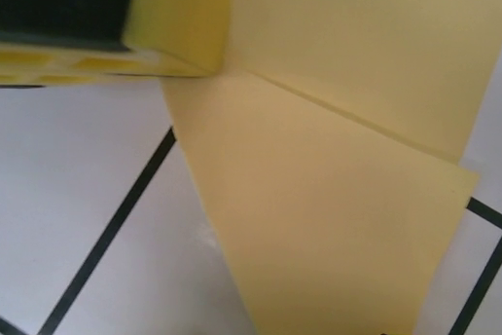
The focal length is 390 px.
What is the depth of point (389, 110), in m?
0.115
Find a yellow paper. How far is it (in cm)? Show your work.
Pixel: (398, 53)
Endpoints: (250, 69), (491, 69)
Apparent span = 491 - 250 = 241 px
True span ~ 7.3 cm
Distance = focal length * true span / apparent span = 390 * 7.3 / 241 = 11.8 cm
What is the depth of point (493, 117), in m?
0.114
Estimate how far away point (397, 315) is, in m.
0.109
